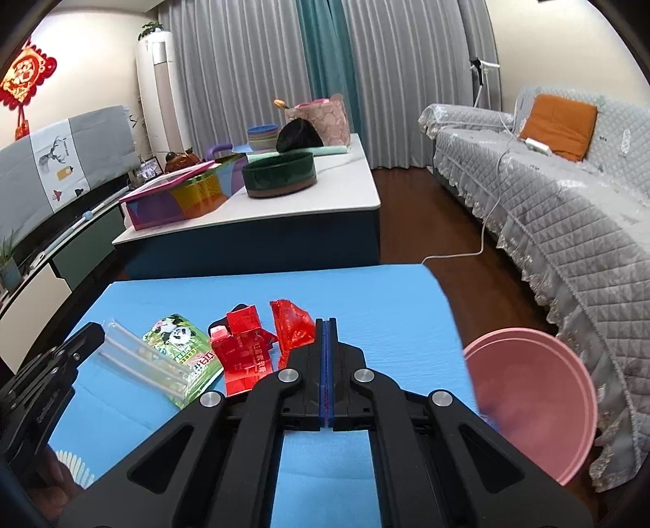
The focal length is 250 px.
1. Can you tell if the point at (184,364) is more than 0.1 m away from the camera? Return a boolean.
true
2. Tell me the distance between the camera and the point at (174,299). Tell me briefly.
I'd estimate 0.380 m.
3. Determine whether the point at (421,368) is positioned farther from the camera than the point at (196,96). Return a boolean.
false
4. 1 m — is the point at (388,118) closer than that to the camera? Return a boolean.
false
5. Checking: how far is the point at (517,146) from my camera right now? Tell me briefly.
Around 0.782 m.
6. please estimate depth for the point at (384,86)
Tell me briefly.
It's 1.597 m away.
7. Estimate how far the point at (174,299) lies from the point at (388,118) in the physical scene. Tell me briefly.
They're about 2.040 m apart.
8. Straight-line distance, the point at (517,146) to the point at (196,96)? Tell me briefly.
2.476 m or so.
